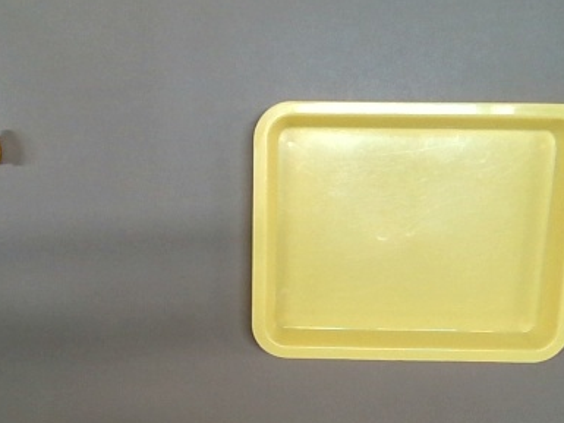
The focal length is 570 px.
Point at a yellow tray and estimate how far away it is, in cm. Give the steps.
Pixel: (419, 226)
Opposite edges: (421, 358), (424, 104)
Size in the image = sqrt((424 - 421)^2 + (358 - 104)^2) = 254 px
Physical size ≈ 26.1 cm
Depth = focal length * physical size / size in the image = 570 * 26.1 / 254 = 58.6 cm
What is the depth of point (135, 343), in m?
0.64
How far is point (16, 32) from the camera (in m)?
0.57
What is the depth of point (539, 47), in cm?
55.7
